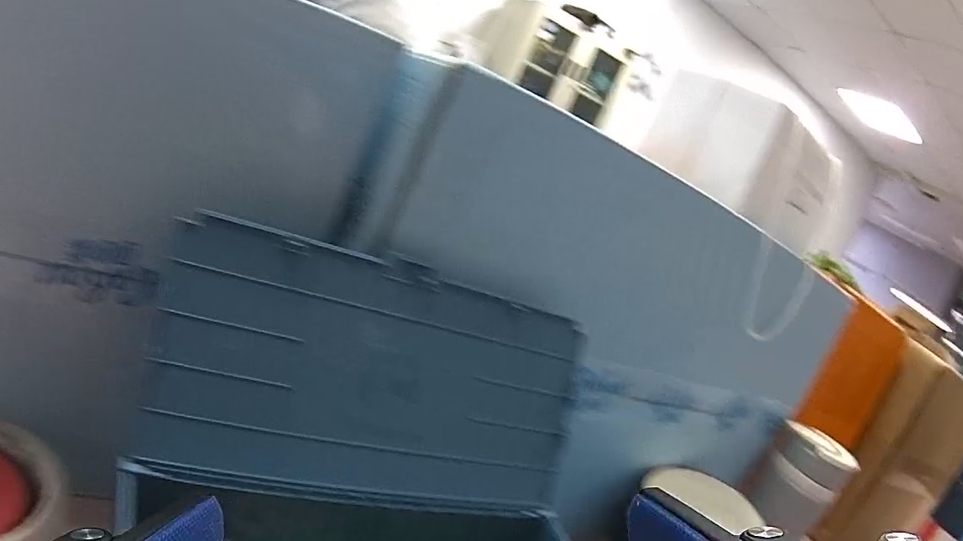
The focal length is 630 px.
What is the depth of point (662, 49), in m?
3.975
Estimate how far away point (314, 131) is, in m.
0.261
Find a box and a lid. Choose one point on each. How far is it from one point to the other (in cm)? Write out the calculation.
Box: pixel (372, 417), depth: about 26.6 cm
Lid: pixel (301, 364), depth: about 24.9 cm
Gap across the image: about 3.5 cm
Depth gap = 26.6 - 24.9 = 1.7 cm
Total distance = sqrt(gap across the image^2 + depth gap^2) = sqrt(3.5^2 + 1.7^2) = 3.9 cm
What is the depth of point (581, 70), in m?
3.556
